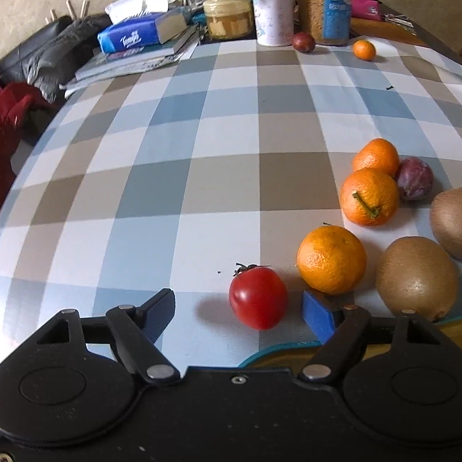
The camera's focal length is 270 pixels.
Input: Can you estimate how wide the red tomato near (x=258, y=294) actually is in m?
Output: Approximately 0.034 meters.
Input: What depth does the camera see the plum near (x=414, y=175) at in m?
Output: About 0.171 meters from the camera.
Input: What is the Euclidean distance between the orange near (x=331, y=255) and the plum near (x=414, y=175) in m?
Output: Roughly 0.106 meters in a straight line.
